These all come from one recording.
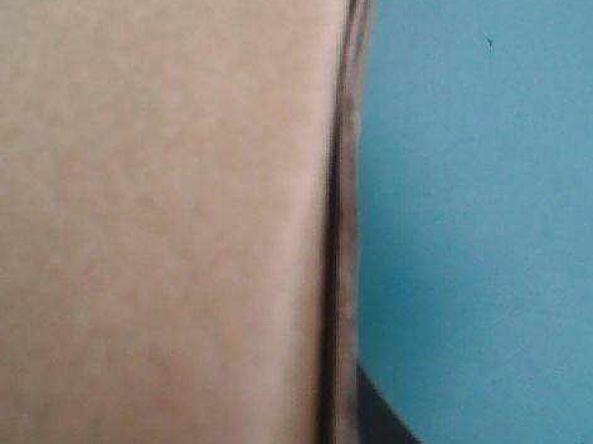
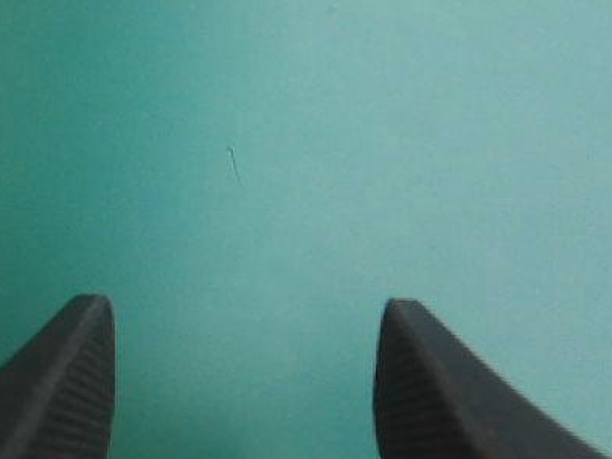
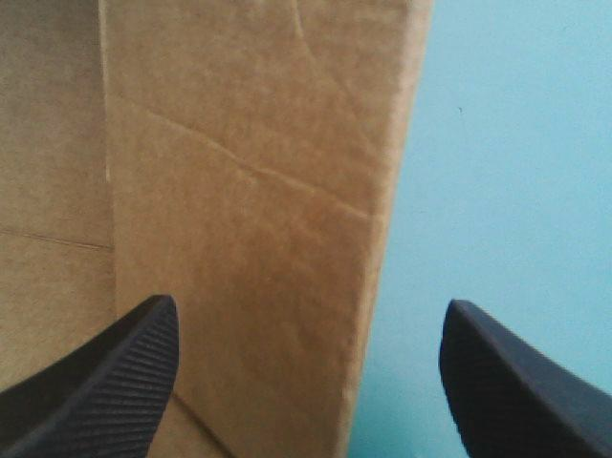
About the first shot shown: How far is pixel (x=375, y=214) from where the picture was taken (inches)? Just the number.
10.0
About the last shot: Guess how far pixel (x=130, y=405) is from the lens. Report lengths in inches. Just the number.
3.7
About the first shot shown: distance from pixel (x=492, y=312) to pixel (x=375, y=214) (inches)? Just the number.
2.4
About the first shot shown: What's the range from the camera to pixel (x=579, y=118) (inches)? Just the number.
9.6
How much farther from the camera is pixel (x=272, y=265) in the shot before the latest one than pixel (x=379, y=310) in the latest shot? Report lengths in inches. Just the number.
5.6
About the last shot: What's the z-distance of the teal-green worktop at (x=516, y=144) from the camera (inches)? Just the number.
9.7
